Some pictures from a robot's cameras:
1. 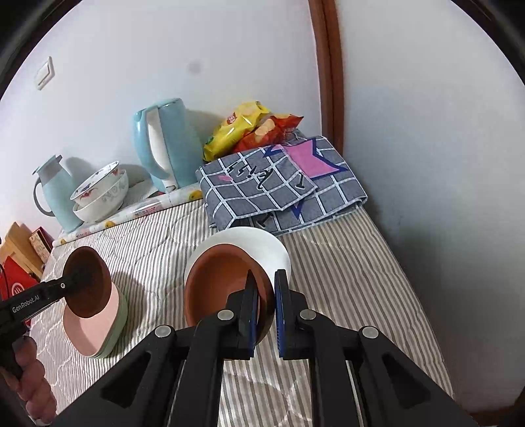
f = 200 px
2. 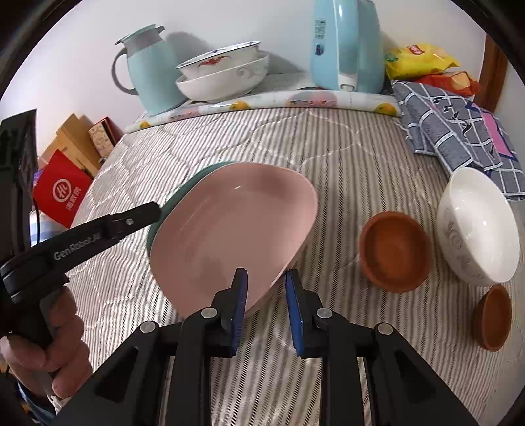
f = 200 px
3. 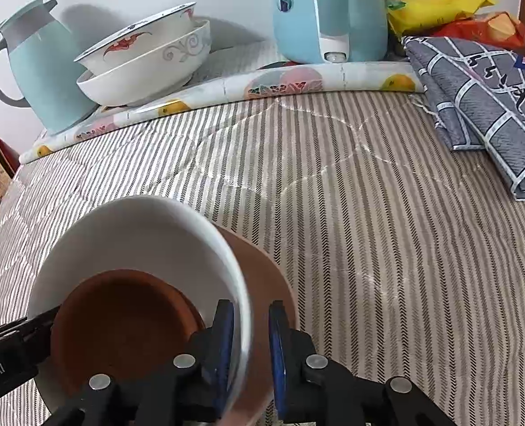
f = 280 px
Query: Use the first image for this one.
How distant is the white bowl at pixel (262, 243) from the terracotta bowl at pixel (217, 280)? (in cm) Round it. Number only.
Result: 13
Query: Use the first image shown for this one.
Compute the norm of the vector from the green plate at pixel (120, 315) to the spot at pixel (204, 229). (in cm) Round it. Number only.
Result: 21
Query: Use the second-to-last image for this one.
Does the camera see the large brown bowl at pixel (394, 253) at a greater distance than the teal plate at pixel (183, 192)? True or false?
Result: false
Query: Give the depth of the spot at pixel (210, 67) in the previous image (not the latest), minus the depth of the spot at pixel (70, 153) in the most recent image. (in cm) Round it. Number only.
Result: -6
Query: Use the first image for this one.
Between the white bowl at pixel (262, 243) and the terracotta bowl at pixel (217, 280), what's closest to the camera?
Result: terracotta bowl
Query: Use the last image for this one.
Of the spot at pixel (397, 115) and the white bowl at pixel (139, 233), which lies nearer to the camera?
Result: white bowl at pixel (139, 233)
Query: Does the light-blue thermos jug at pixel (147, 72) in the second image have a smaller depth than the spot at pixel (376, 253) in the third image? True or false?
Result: false
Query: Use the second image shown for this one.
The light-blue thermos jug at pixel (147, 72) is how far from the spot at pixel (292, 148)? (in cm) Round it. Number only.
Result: 38
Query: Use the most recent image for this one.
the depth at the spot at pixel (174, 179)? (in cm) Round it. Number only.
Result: 24
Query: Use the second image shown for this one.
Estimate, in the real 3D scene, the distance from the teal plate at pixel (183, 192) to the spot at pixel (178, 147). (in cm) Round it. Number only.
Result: 16
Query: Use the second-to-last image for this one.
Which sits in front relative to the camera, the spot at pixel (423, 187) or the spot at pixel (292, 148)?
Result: spot at pixel (423, 187)
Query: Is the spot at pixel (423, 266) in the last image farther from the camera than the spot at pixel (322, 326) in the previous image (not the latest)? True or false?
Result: true
